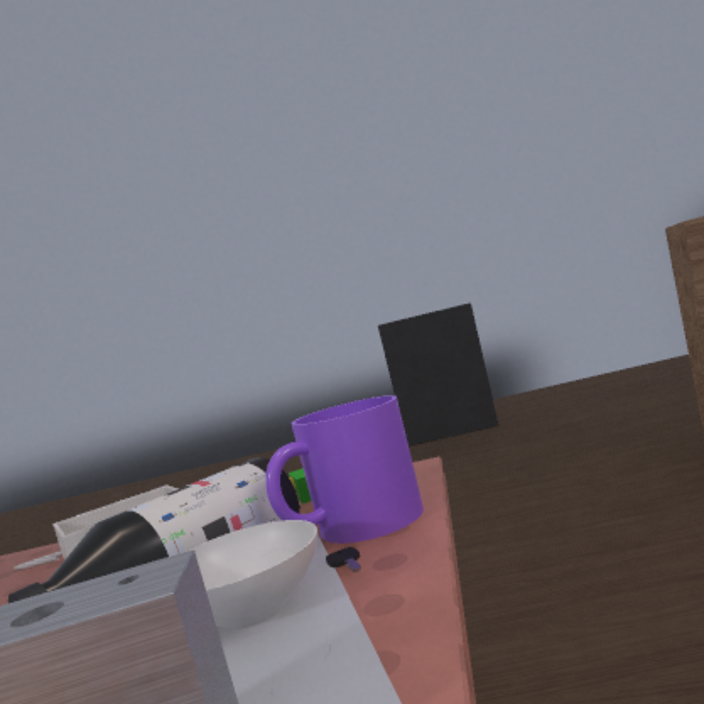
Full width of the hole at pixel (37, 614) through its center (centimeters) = 1.6
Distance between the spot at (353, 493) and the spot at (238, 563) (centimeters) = 8.9
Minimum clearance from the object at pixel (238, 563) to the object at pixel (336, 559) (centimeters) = 2.6
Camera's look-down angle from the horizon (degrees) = 1
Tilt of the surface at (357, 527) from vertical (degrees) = 0
